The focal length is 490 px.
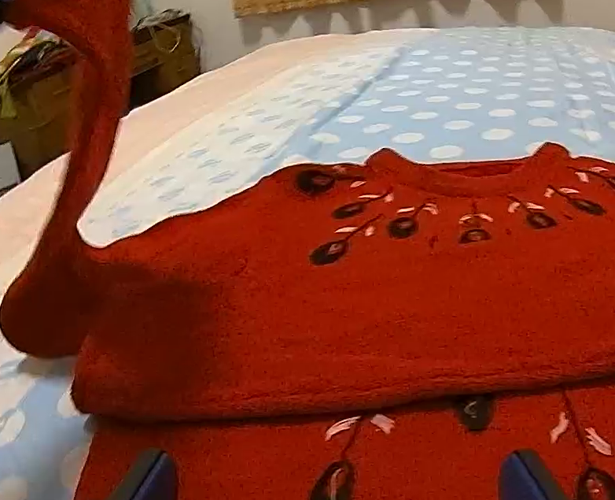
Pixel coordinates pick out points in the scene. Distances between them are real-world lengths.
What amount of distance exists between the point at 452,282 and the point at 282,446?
13.0 cm

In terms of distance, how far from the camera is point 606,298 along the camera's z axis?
205 millimetres

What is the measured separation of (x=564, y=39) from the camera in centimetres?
92.2

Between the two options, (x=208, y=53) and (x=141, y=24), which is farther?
(x=208, y=53)

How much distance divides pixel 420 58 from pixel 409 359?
74.0cm

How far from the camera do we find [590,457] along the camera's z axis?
144mm

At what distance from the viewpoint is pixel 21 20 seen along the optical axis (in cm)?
18.4

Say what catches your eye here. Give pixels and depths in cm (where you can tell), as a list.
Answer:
- small red knitted sweater [410,294]: 25.4 cm
- raised sleeve [96,113]

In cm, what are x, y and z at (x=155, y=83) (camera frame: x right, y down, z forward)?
(-78.7, -88.4, 233.3)

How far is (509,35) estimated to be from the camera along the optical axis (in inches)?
38.68

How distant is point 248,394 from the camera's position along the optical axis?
0.691ft

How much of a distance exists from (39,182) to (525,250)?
70.8cm

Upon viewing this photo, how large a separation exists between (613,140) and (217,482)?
1.457ft

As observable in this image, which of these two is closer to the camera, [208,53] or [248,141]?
[248,141]

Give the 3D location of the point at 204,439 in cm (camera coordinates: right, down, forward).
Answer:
(-4.7, 8.3, 19.9)

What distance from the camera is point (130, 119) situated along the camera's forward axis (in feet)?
3.009

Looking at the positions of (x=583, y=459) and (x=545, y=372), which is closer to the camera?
(x=583, y=459)

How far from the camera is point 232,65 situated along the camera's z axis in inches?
47.77
